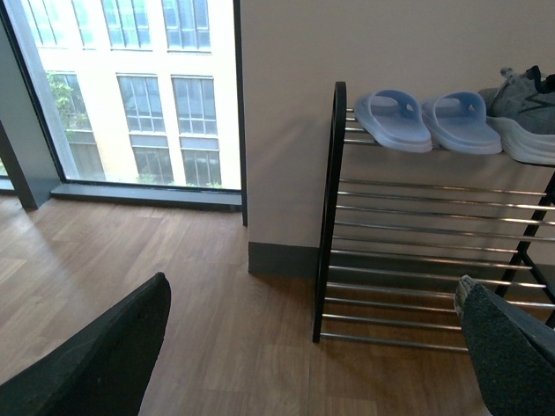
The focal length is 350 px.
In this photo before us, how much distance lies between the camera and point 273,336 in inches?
31.83

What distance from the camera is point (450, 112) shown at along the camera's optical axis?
578mm

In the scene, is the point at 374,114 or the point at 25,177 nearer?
the point at 374,114

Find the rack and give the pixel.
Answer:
(336,216)

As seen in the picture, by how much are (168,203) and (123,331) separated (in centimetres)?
129.8

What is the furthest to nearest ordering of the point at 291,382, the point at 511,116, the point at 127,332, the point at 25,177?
1. the point at 25,177
2. the point at 291,382
3. the point at 511,116
4. the point at 127,332

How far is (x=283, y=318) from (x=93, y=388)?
32.35 inches

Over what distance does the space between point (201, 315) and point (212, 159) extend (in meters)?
0.670

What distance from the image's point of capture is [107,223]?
1.228 m

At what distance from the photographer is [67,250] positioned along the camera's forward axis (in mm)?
1104

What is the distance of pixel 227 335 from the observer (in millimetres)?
813

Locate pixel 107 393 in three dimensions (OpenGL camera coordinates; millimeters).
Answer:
(-35, -38, -71)

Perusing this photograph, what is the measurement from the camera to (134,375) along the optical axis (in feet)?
0.265

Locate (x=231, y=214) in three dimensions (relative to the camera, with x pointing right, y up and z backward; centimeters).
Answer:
(-16.6, -2.2, -127.0)

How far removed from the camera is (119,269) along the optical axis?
1.021 metres

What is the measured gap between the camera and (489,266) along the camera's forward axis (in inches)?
32.57

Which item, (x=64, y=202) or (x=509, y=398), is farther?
(x=64, y=202)

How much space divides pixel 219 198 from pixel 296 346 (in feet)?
2.274
